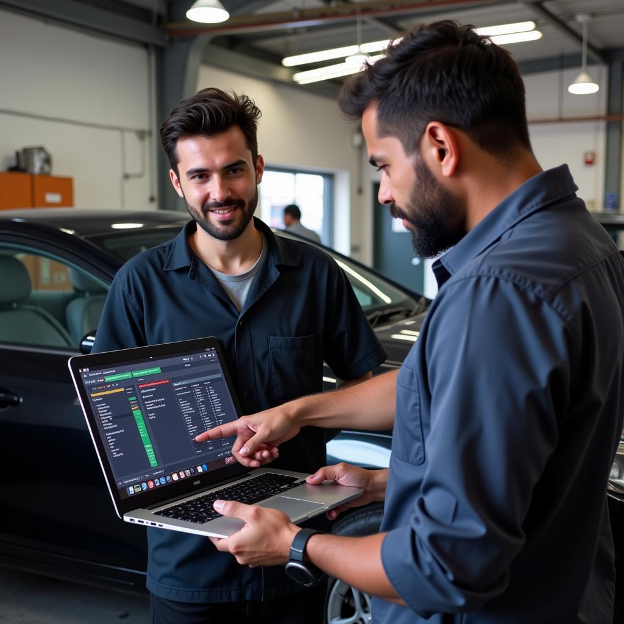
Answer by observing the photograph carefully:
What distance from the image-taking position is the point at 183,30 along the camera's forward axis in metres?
9.05

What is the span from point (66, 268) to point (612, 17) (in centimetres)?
957

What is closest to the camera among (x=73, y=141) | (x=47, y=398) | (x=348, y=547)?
(x=348, y=547)

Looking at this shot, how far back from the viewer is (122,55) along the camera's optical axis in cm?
920

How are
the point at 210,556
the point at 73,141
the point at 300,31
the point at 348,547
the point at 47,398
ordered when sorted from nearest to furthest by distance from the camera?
1. the point at 348,547
2. the point at 210,556
3. the point at 47,398
4. the point at 73,141
5. the point at 300,31

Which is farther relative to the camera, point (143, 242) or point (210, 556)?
point (143, 242)

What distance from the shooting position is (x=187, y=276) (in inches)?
64.7

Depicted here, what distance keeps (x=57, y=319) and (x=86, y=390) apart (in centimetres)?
184

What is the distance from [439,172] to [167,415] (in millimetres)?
770

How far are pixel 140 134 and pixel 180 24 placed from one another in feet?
4.57

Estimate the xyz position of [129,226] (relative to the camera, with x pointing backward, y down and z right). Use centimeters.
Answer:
(-279, -31, -66)

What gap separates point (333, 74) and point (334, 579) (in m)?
8.37

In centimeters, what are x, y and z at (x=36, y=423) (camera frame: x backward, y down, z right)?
(-251, 36, -90)

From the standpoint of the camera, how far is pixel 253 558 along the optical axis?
3.65 ft

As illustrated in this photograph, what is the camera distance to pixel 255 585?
1.56 meters

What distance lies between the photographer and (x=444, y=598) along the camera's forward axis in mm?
873

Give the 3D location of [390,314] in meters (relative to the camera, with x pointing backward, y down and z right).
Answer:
(-3.01, 0.01, 0.31)

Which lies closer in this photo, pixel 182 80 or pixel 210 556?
pixel 210 556

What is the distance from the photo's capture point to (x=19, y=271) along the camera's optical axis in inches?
120

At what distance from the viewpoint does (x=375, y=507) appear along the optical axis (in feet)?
7.20

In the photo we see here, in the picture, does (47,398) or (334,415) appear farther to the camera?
(47,398)

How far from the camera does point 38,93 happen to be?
8.22 metres

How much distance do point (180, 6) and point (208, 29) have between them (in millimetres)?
635
